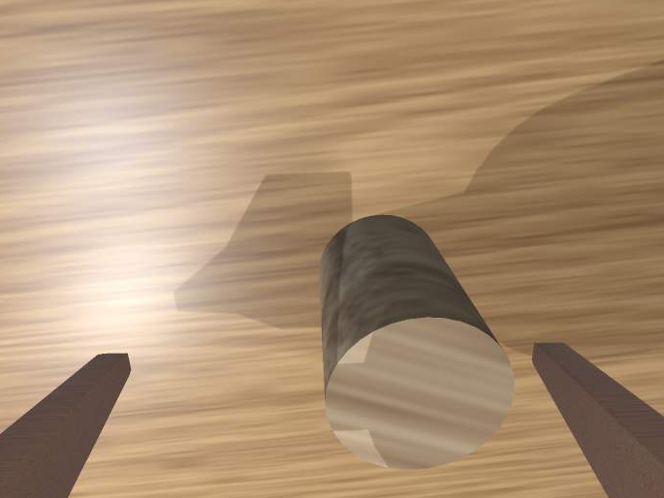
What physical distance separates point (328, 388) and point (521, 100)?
86 millimetres

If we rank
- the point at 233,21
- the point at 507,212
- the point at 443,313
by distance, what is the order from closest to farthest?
the point at 443,313, the point at 233,21, the point at 507,212

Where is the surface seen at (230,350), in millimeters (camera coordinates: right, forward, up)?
(-31, 144, -31)

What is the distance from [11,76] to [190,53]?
43 mm

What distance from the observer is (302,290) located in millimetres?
137

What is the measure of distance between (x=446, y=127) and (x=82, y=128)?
9.1cm

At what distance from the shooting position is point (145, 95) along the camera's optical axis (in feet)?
0.376

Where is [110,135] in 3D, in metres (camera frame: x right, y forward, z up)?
(-0.055, 0.118, 0.028)

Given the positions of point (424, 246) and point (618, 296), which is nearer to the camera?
point (424, 246)

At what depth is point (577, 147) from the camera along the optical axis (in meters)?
0.125

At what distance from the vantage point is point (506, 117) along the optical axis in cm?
12.1

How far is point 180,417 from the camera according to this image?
15.3 centimetres

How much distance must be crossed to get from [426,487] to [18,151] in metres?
0.166

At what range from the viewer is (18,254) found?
12.9 cm

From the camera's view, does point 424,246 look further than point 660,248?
No

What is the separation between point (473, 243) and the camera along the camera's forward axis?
0.440 feet

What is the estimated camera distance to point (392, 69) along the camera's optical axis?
115 mm

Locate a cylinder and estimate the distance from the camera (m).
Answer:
(405, 350), 0.082 m
